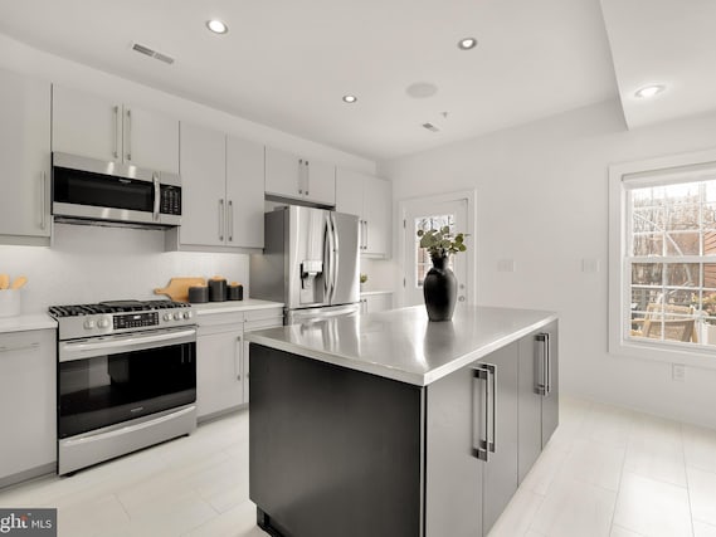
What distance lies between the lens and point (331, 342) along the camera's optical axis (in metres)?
1.45

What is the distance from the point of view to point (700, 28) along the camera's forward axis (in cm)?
176

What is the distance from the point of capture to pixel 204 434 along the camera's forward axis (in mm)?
2744

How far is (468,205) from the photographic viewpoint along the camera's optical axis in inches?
163

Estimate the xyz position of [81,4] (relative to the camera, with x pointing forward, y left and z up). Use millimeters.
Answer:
(2140, 1543, 1477)

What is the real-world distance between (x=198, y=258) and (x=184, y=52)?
5.41 feet

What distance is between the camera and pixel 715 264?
2788 millimetres

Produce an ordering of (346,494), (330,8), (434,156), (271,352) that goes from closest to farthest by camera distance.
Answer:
(346,494)
(271,352)
(330,8)
(434,156)

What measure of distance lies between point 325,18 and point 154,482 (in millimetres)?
2834

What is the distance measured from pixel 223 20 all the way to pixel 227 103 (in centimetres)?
121

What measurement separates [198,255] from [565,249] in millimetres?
3412

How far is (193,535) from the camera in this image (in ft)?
5.58

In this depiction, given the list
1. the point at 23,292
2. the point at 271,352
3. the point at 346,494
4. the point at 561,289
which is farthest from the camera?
the point at 561,289

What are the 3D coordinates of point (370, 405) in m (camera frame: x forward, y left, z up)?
(1.23, -0.04, -0.45)

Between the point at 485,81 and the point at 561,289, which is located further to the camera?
the point at 561,289

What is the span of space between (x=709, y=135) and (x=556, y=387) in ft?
7.45

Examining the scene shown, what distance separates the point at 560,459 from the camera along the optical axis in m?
2.26

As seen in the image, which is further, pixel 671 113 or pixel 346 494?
pixel 671 113

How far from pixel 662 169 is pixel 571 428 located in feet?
7.20

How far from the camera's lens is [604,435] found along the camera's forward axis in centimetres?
258

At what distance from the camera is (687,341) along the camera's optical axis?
2912 mm

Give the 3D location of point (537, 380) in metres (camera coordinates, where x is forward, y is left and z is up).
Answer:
(2.05, -1.01, -0.63)
